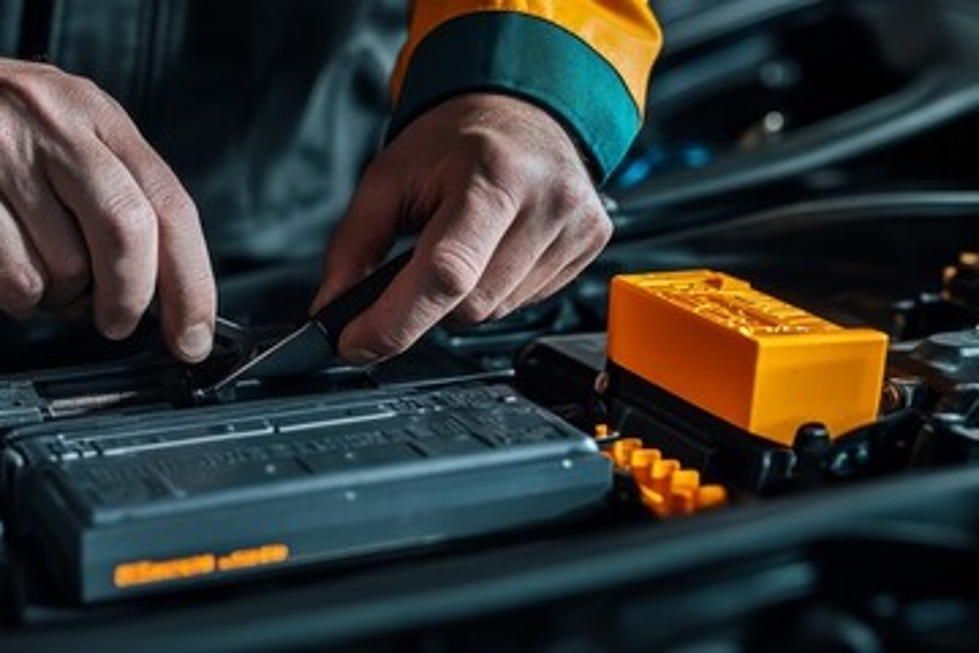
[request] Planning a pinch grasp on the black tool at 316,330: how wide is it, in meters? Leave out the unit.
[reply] 0.017
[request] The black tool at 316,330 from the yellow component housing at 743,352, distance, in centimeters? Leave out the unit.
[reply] 17.2
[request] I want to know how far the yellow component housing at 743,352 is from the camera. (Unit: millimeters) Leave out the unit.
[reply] 936
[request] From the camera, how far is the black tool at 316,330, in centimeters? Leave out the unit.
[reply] 101.9
